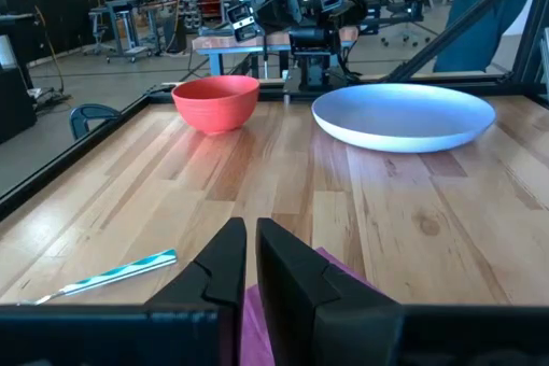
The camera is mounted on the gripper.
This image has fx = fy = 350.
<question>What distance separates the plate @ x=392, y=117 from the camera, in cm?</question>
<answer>Approx. 57.4cm</answer>
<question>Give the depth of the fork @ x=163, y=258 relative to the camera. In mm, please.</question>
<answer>Approx. 332mm</answer>
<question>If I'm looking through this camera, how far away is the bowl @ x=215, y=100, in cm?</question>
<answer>Approx. 54.0cm</answer>
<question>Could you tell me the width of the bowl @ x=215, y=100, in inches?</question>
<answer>Approx. 5.1in</answer>
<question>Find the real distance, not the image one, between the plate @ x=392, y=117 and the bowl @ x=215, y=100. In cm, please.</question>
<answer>Approx. 29.4cm</answer>
